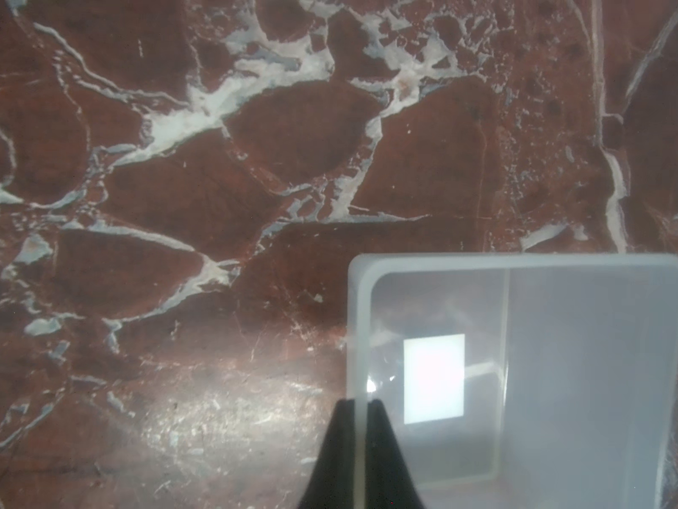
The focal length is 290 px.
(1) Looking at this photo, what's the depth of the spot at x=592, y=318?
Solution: The depth is 11.0 cm.
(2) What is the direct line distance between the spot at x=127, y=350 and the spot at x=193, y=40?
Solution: Looks like 13.8 cm.
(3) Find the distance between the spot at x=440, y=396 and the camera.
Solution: Roughly 15.8 cm from the viewpoint.
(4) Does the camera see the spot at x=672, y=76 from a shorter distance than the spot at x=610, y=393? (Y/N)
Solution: N
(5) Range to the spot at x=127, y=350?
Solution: I'd estimate 14.1 cm.
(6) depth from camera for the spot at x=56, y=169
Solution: It's 13.3 cm away.
